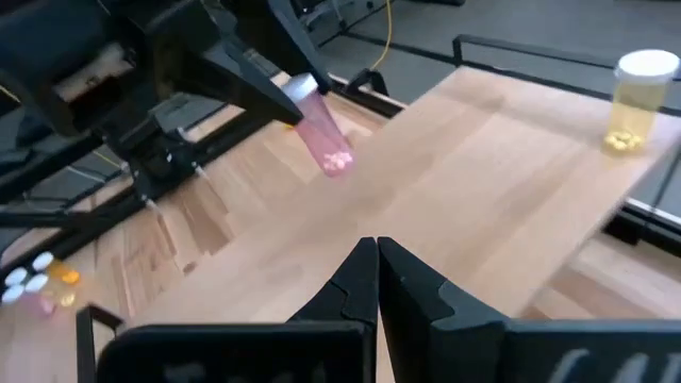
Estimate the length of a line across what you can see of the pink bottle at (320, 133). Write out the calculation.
Physical size ≈ 6.6 cm
Edges: (291, 78), (341, 173)
Apparent size = √((341 - 291)² + (173 - 78)²) = 107 px
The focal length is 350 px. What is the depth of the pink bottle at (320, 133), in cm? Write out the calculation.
Distance from the camera = focal length · physical size / apparent size = 350 · 6.6 / 107 = 21.6 cm
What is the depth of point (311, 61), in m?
0.212
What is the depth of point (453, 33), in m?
2.580
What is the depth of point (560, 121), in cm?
27.8
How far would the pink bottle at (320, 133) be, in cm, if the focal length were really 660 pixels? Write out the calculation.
Distance from the camera = focal length · physical size / apparent size = 660 · 6.6 / 107 = 40.7 cm
